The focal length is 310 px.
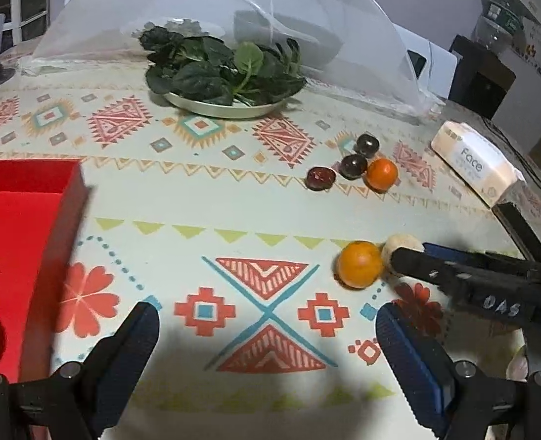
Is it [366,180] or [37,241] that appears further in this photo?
[366,180]

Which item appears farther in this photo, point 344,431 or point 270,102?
point 270,102

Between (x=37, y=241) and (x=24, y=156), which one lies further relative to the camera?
(x=24, y=156)

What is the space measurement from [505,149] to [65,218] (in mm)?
895

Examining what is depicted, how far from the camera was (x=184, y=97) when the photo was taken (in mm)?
295

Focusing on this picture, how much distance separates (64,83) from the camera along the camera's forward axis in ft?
1.03

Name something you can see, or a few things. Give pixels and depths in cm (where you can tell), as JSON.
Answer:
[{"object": "red tray", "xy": [23, 233], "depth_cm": 16.8}, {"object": "mesh food cover", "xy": [221, 0]}, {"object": "chunk", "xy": [402, 244], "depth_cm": 21.4}, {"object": "tissue pack", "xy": [473, 169], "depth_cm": 36.0}]

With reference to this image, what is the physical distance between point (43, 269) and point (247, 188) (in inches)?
6.82

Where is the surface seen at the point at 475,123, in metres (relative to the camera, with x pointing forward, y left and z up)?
(0.651, -0.550, 0.259)

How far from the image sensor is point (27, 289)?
145 millimetres

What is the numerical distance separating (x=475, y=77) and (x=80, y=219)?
66.48 inches

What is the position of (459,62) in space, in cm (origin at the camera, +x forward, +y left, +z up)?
(123.4, -101.4, 84.3)

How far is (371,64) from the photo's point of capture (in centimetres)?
43.4

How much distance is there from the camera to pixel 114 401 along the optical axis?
0.07m

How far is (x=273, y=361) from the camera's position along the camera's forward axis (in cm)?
16.6

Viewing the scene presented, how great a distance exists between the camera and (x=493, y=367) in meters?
0.19

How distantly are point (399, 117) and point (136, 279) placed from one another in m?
0.48

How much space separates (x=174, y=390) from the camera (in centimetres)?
14.0
